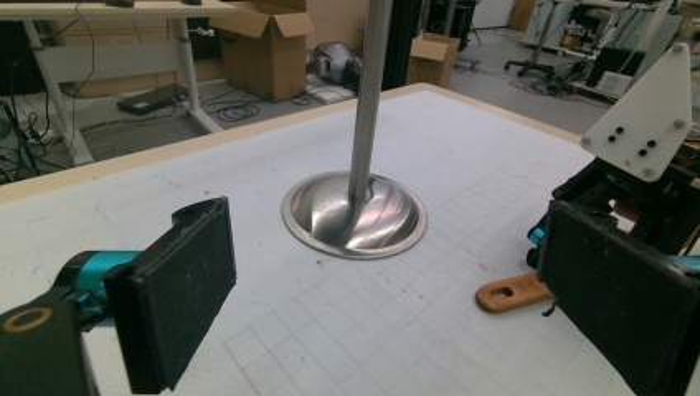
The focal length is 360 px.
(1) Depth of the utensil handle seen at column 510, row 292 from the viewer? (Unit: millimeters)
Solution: 291 millimeters
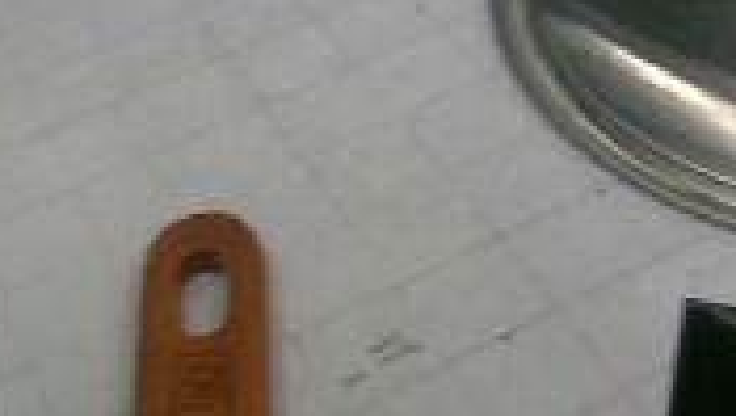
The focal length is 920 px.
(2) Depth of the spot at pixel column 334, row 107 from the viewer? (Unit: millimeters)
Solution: 214 millimeters
